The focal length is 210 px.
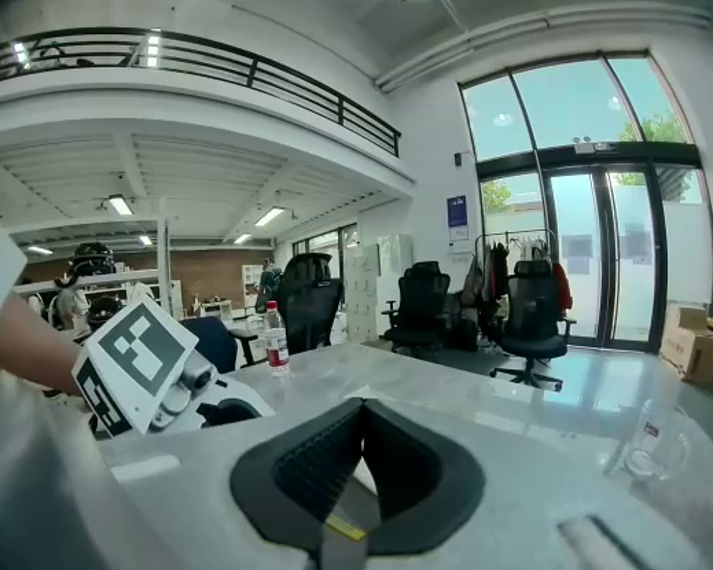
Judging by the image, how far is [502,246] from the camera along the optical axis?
2.32 m

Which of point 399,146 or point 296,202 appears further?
point 296,202

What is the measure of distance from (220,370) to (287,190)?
3207 millimetres

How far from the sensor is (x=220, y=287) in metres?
4.76

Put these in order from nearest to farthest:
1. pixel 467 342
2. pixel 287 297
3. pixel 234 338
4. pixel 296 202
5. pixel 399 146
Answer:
pixel 287 297 < pixel 234 338 < pixel 467 342 < pixel 399 146 < pixel 296 202

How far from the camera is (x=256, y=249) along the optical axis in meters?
5.12

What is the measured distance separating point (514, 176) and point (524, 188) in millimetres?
238

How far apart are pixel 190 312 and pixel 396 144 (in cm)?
584.6

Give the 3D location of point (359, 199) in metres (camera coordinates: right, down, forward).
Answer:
(0.044, -1.725, 4.061)

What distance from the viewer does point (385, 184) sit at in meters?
2.84

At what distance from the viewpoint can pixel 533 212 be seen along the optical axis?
2.23 metres

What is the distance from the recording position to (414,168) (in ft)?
10.58

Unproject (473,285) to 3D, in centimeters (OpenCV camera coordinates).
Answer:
(153.1, -1.4, 249.2)

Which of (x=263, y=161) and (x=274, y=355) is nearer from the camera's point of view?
(x=274, y=355)

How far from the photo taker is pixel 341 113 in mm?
2478

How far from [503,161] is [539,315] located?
2.34m

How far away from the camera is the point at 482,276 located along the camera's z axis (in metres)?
2.43

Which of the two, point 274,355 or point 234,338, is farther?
point 234,338

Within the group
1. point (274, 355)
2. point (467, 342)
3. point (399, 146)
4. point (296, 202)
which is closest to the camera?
point (274, 355)

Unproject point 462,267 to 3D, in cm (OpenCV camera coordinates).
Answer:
(151.3, -27.1, 276.6)

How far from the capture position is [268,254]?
17.254 ft

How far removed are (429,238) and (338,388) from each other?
3.04m

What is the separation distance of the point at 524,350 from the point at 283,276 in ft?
5.40
